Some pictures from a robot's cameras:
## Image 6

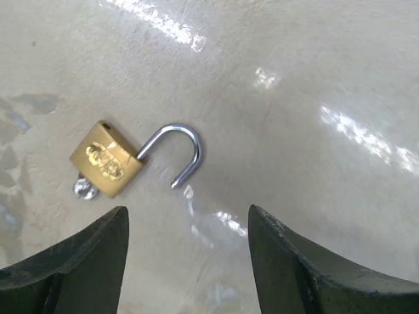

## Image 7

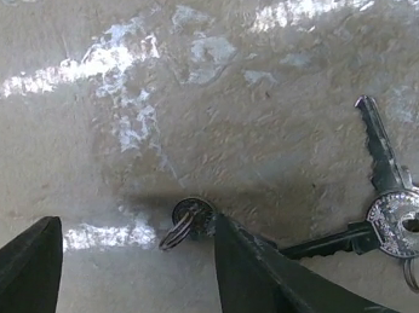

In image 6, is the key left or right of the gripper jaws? Left.
